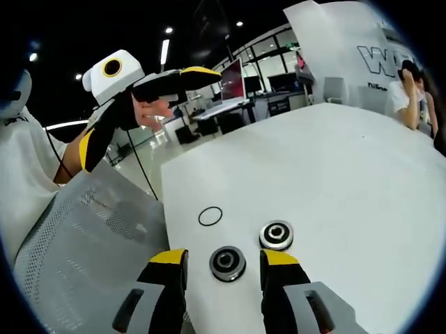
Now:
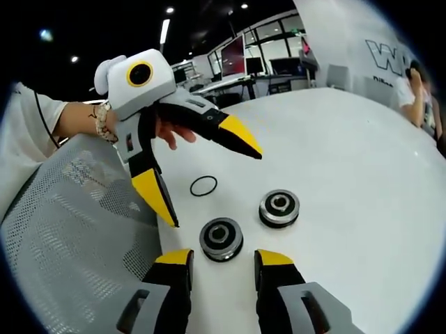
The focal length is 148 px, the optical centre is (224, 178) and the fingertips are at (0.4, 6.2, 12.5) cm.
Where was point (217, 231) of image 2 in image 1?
[224, 258]
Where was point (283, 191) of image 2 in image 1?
[279, 221]
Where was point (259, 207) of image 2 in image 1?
[259, 235]
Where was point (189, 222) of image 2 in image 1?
[199, 248]
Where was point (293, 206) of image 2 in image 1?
[288, 234]
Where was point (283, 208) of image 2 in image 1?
[279, 237]
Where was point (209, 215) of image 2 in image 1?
[216, 243]
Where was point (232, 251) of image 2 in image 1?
[237, 273]
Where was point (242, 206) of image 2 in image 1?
[244, 234]
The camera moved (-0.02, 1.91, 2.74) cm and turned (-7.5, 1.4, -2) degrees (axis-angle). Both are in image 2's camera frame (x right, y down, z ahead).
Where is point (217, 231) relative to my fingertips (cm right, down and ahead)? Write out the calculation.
Same point in image 1: (224, 258)
Lens distortion: small
Without the rotation = (224, 258) rotated by (7.5, -1.4, 2) degrees = (218, 234)
Shift in y = 234 - 231 = 3 px, too small to triangulate
Estimated depth ≈ 13.5 cm
Right of the camera ≈ -0.7 cm
Down from the camera ≈ 5.1 cm
From the fingertips = (right, down, depth) - fingertips = (-0.7, 5.1, 13.5) - (0.4, 6.2, 12.5) = (-1.1, -1.1, 1.0) cm
Between the fingers? maybe
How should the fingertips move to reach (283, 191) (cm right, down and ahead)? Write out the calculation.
Same point in image 1: (279, 221)
Lens distortion: too large to triangulate
Estimated depth ≈ 15.2 cm
Right of the camera ≈ 6.4 cm
Down from the camera ≈ 1.4 cm
From the fingertips = (right, down, depth) - fingertips = (6.4, 1.4, 15.2) - (0.4, 6.2, 12.5) = (6.0, -4.8, 2.7) cm
Between the fingers? no
